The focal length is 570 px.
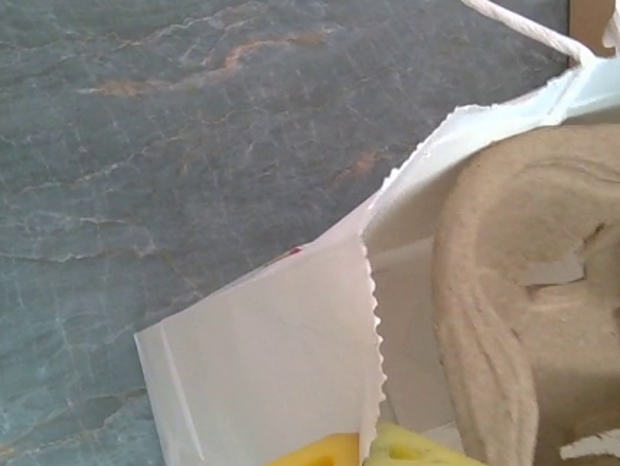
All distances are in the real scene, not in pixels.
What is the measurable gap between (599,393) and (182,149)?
0.284 metres

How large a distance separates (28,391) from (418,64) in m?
0.345

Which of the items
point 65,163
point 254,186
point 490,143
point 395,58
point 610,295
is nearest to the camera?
point 490,143

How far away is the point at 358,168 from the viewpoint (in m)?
0.401

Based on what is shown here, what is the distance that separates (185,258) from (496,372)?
27.0cm

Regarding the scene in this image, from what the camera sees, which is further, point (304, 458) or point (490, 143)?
point (490, 143)

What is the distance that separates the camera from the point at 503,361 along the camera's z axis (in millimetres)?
97

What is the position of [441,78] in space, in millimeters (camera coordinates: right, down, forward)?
(106, -123, 449)

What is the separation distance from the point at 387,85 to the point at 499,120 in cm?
33.3

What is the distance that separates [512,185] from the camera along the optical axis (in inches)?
4.41

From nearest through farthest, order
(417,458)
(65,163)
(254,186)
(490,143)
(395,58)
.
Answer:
1. (417,458)
2. (490,143)
3. (65,163)
4. (254,186)
5. (395,58)

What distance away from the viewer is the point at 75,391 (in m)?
0.308

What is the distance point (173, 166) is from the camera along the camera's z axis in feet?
1.170

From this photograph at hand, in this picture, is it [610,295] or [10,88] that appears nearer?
[610,295]

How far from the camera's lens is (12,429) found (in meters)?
0.294

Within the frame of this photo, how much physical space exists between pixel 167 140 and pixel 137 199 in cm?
4.3

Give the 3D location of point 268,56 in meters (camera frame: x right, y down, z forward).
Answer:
(-0.028, -0.121, 0.399)

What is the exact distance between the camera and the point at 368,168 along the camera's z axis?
1.325ft

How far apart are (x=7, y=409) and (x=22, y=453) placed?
2.3 centimetres

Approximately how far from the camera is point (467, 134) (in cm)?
10.6

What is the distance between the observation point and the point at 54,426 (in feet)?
0.987

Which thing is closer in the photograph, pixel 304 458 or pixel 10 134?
pixel 304 458

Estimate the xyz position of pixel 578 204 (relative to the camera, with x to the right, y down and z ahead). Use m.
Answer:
(0.060, -0.006, 0.122)
